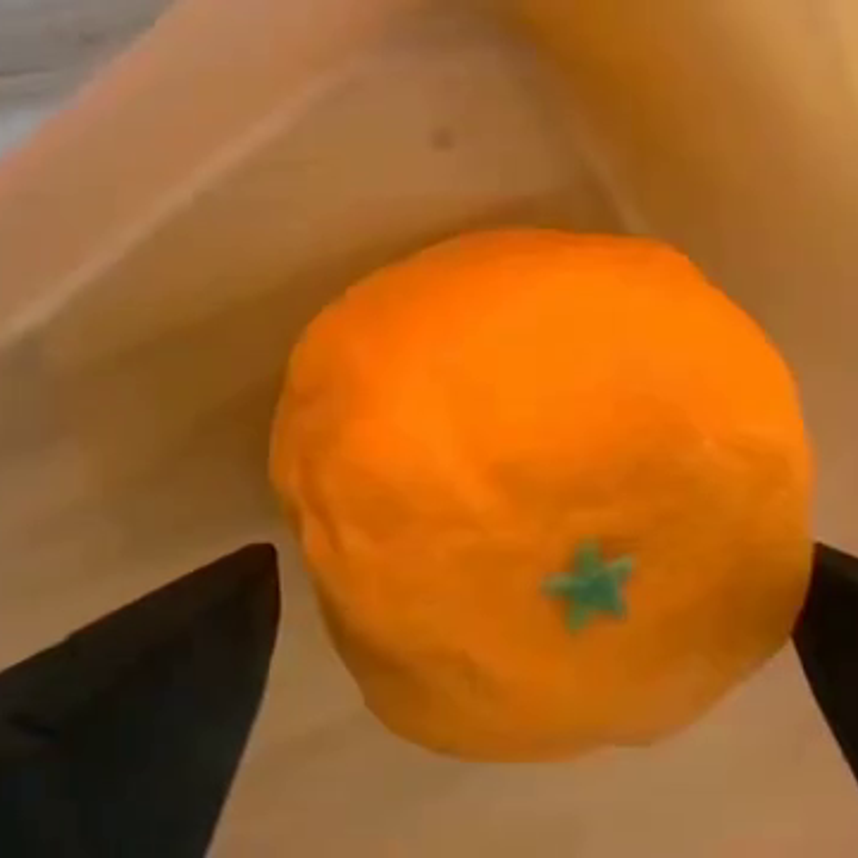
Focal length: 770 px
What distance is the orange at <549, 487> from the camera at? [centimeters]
The camera is 8.1cm from the orange at <549, 487>.
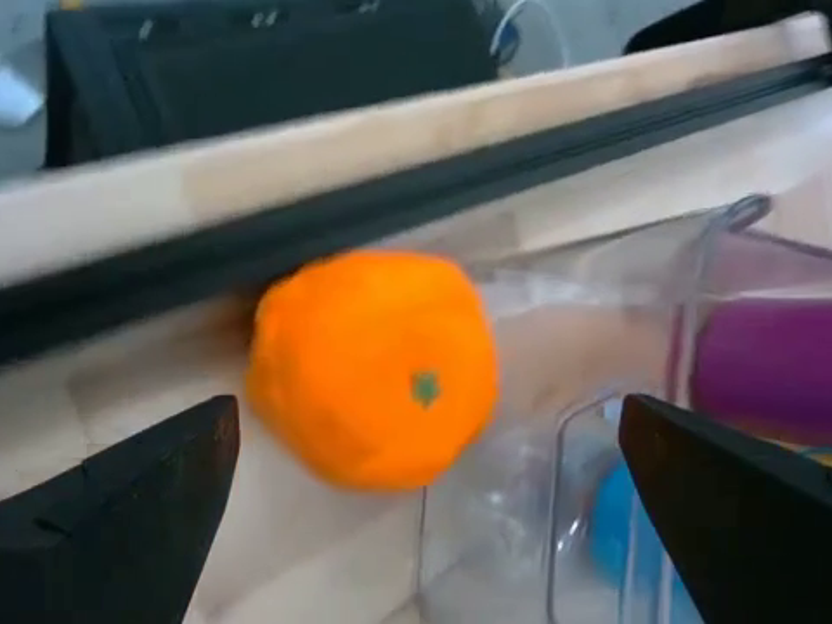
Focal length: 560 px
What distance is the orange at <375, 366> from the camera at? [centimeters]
The camera is 13.9cm from the orange at <375, 366>.
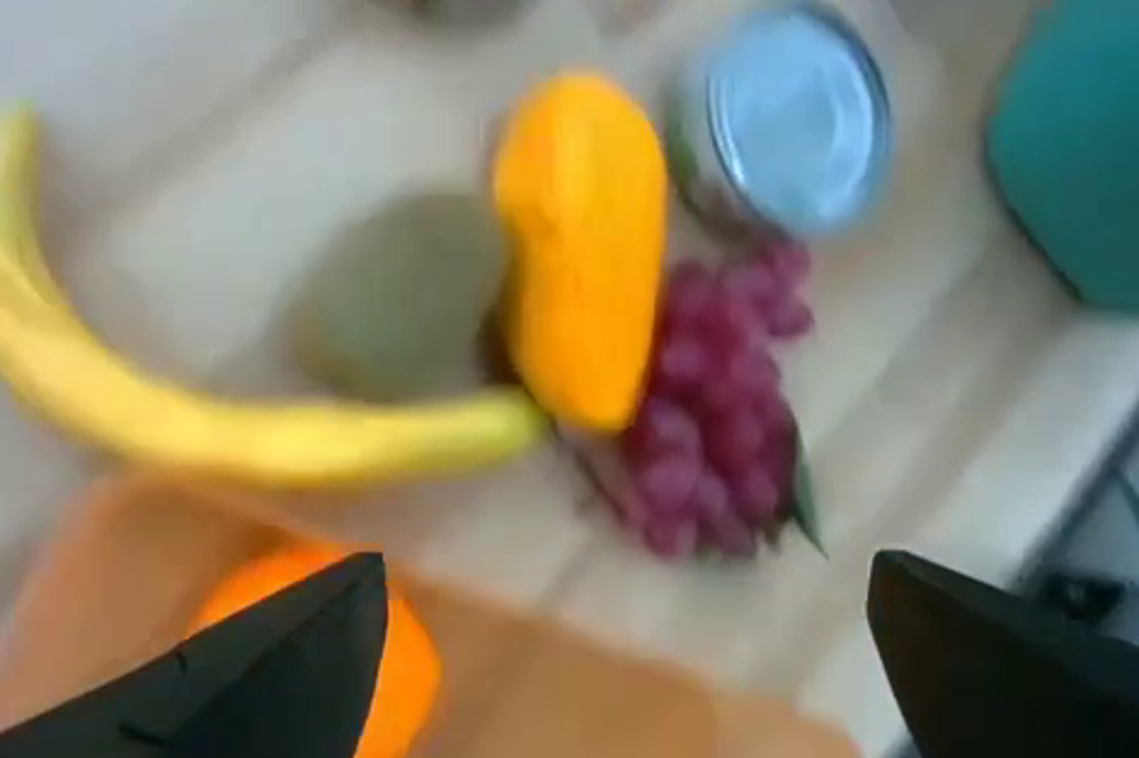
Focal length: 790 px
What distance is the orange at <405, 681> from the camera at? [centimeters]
The camera is 21.5cm from the orange at <405, 681>.
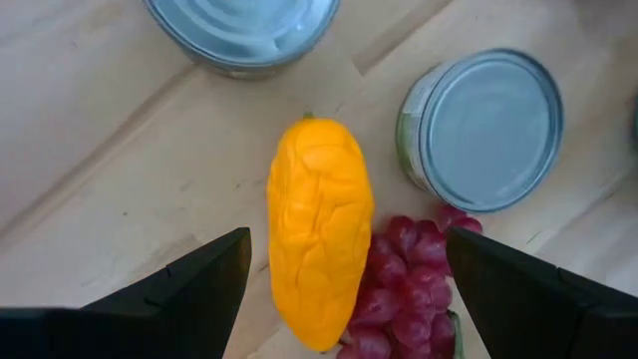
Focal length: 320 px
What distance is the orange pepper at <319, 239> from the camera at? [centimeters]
The camera is 14.1cm from the orange pepper at <319, 239>.
